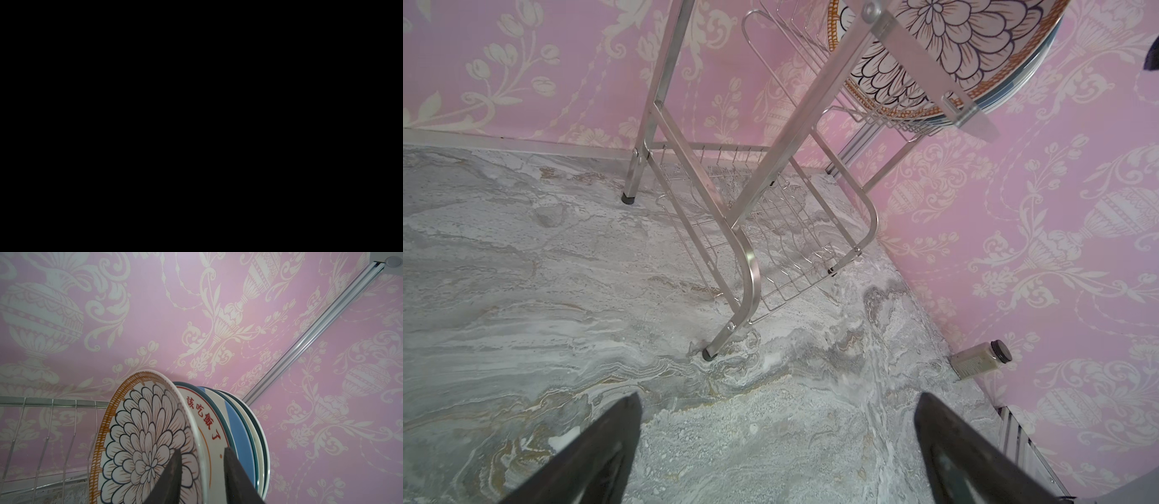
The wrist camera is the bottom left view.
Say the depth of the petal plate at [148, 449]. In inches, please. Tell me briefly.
The camera is 6.9 inches from the petal plate at [148, 449].
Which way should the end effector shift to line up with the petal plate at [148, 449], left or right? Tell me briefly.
Left, no doubt.
